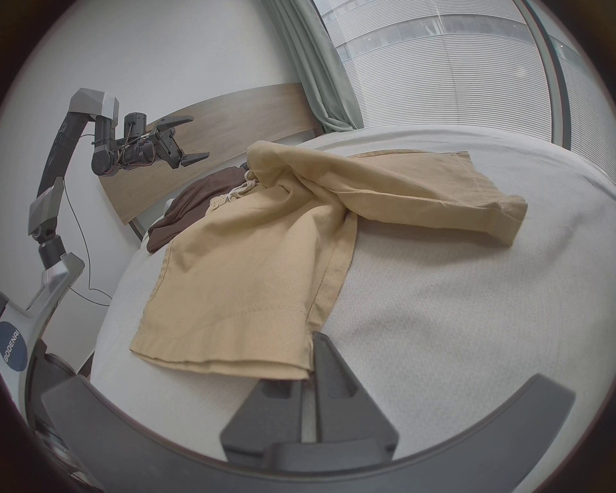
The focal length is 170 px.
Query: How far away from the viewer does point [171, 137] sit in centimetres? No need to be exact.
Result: approximately 25 cm
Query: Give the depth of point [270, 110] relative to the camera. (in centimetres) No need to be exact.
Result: approximately 89 cm
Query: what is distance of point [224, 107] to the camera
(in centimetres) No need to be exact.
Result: approximately 72 cm
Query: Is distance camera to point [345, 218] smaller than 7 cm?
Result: no
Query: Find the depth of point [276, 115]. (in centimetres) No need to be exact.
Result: approximately 92 cm
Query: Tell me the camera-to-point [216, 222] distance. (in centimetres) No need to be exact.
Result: approximately 18 cm
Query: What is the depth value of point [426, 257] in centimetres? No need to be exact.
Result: approximately 8 cm
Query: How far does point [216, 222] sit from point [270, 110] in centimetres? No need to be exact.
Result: approximately 113 cm
